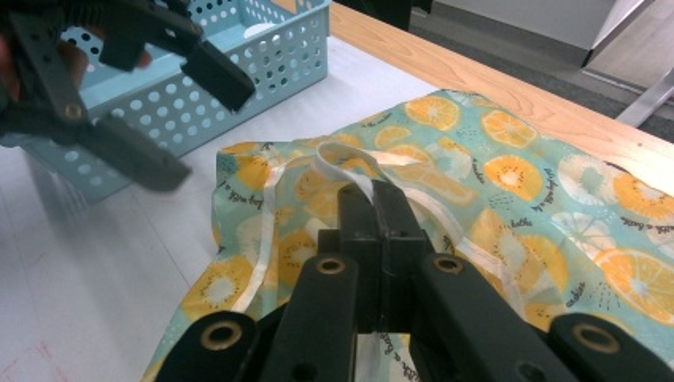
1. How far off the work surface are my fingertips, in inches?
5.5 inches
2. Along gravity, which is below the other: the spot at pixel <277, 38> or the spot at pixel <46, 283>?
The spot at pixel <46, 283>
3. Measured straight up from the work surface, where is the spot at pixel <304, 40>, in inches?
2.7 inches
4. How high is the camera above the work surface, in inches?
9.0 inches
